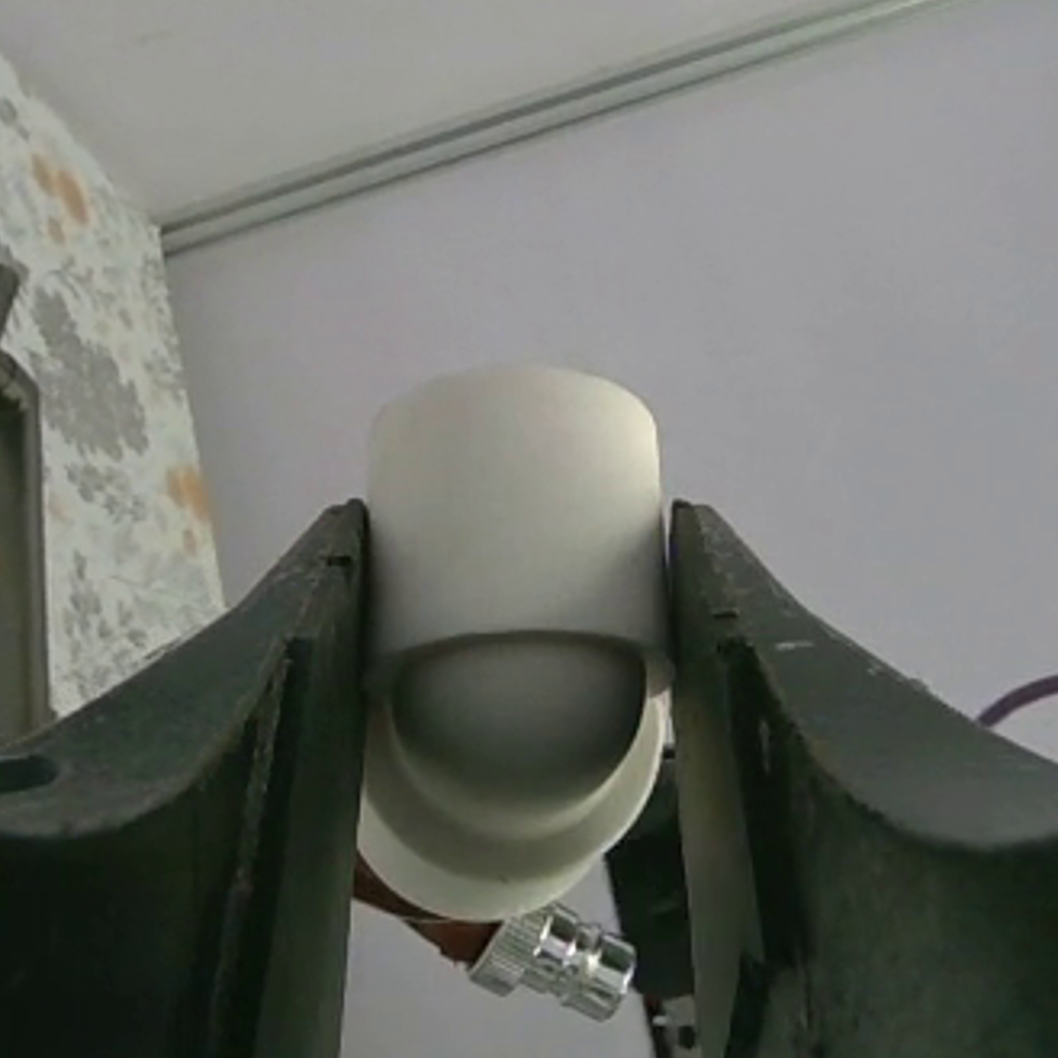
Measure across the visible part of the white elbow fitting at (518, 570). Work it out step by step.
Actual span ~ 5.9 cm
Edges: (512, 916), (523, 369)
Span in pixels = sqrt((523 - 512)**2 + (916 - 369)**2) = 547 px
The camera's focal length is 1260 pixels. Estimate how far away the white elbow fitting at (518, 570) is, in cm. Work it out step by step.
Depth = focal length * actual span / span in pixels = 1260 * 5.9 / 547 = 13.6 cm
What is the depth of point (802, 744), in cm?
7.9
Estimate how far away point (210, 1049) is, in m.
0.07
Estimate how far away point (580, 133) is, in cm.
102.2
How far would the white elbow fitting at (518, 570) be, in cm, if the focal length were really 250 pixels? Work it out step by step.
Depth = focal length * actual span / span in pixels = 250 * 5.9 / 547 = 2.7 cm
